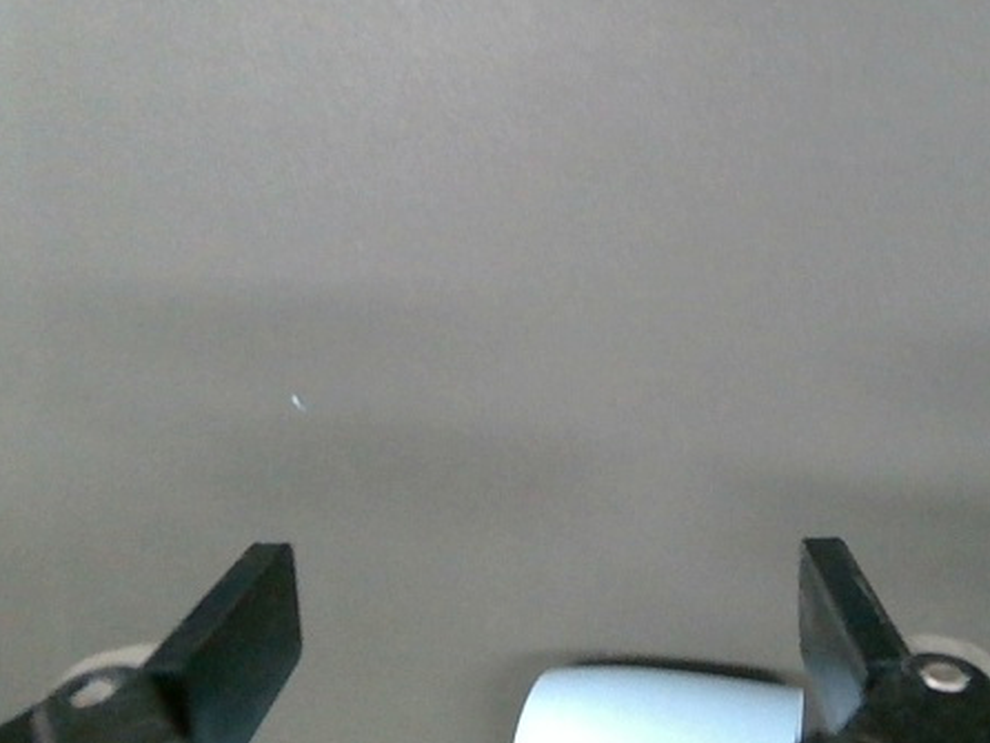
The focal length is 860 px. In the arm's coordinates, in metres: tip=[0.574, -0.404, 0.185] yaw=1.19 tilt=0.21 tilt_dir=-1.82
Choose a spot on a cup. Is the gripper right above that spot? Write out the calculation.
Cup: at (655, 733)
Spot straight below the gripper: (677, 369)
Error right in the image: about -0.004 m
Error up in the image: about -0.131 m
Image right, in the arm's axes = (cos(yaw), sin(yaw)) = (cos(1.19), sin(1.19)) = (0.372, 0.928)
Image up, in the arm's axes = (-sin(yaw), cos(yaw)) = (-0.928, 0.372)
Move = error right * image right + error up * image up = -0.004 * (0.372, 0.928) + (-0.131) * (-0.928, 0.372) = (0.120, -0.052) m
Goal = tip + move = (0.574, -0.404) + (0.120, -0.052) = (0.694, -0.456) m
Distance to move = sqrt(0.120^2 + (-0.052)^2) = 0.131 m
Lined up (within 0.02 m)? 0.131 >= 0.02, so no
